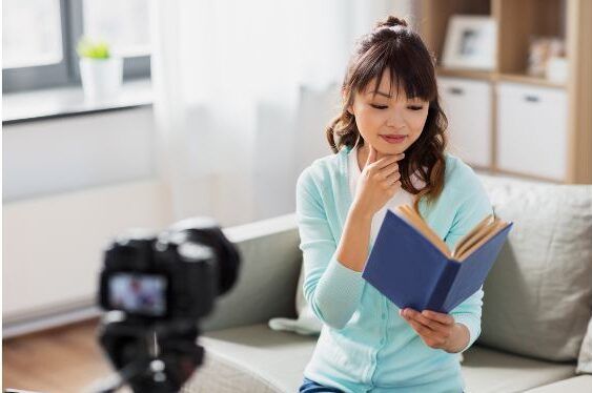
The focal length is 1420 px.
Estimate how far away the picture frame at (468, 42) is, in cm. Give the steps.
Endpoints: (468, 15), (468, 69)
True size ≈ 20.7 cm
Apparent size = 69 - 15 = 54 px
Depth = focal length · true size / apparent size = 1420 · 20.7 / 54 = 544.3 cm
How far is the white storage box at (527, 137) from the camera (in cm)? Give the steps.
Endpoints: (531, 85), (531, 176)
True size ≈ 32.7 cm
Apparent size = 176 - 85 = 91 px
Depth = focal length · true size / apparent size = 1420 · 32.7 / 91 = 510.3 cm
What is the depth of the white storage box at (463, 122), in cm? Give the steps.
Endpoints: (473, 80), (472, 166)
True size ≈ 32.7 cm
Apparent size = √((473 - 472)² + (166 - 80)²) = 86 px
Depth = focal length · true size / apparent size = 1420 · 32.7 / 86 = 539.9 cm
